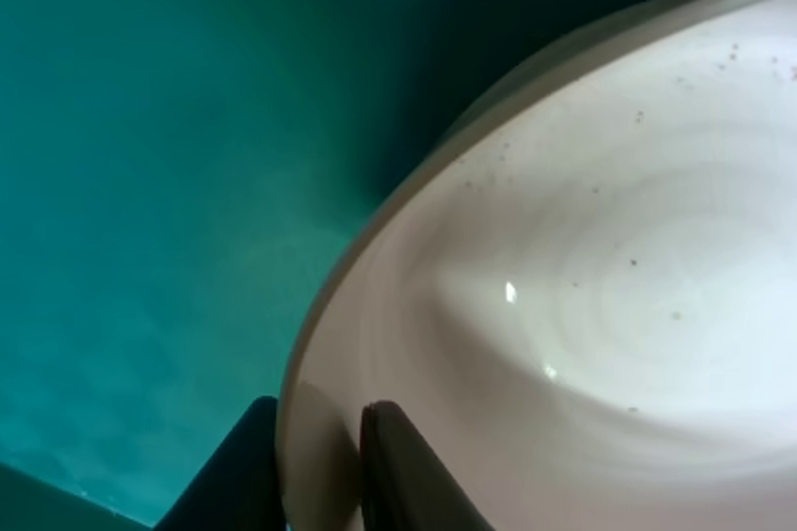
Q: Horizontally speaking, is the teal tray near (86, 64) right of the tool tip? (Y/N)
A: N
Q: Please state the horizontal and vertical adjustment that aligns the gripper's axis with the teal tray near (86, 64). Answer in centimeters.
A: Move the gripper 4.1cm left and 4.6cm up.
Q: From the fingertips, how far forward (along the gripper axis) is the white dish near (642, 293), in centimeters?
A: Looks like 2.1cm.
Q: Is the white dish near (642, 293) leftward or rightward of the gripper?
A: Right, as far as I can tell.
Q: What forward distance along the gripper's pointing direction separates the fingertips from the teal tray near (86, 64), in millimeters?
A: I'd say 39mm.
